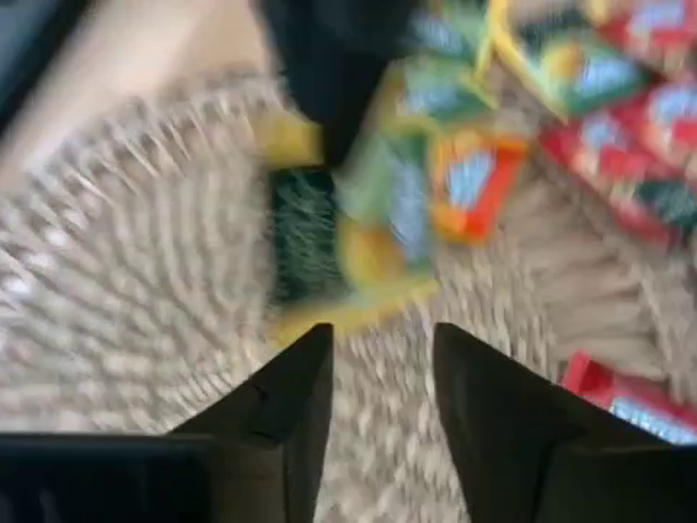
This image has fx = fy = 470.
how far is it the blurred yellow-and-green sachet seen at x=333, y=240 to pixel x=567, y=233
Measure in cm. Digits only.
10.1
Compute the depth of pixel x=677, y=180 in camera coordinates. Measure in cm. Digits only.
19.5
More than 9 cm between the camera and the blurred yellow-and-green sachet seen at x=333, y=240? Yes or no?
yes
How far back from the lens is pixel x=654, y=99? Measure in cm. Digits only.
22.2
